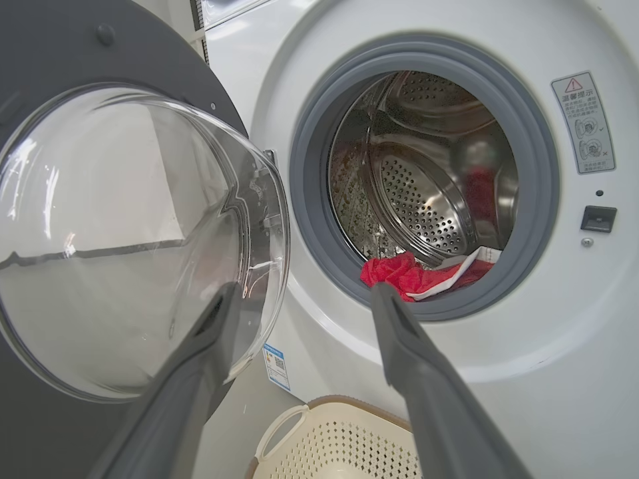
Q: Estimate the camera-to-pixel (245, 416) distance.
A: 688 millimetres
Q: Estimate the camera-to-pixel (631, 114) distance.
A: 262 millimetres
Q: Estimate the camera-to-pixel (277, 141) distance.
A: 508 millimetres
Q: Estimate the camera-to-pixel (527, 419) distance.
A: 371 millimetres
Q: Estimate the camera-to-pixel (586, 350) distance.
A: 313 millimetres
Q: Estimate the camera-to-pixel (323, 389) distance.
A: 612 millimetres
